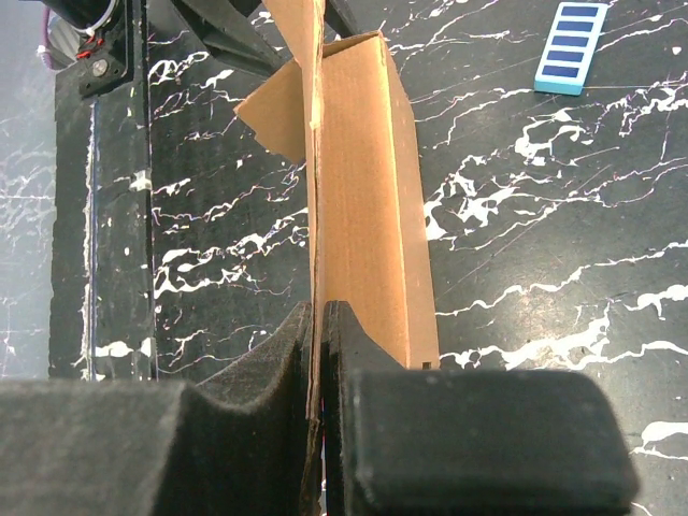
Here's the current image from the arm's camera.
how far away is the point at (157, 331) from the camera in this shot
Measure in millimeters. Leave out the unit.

355

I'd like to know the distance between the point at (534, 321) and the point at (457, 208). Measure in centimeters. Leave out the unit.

8.9

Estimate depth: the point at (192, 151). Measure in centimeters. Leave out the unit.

38.4

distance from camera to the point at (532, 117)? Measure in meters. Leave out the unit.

0.282

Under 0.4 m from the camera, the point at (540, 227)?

yes

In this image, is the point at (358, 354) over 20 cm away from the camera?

no

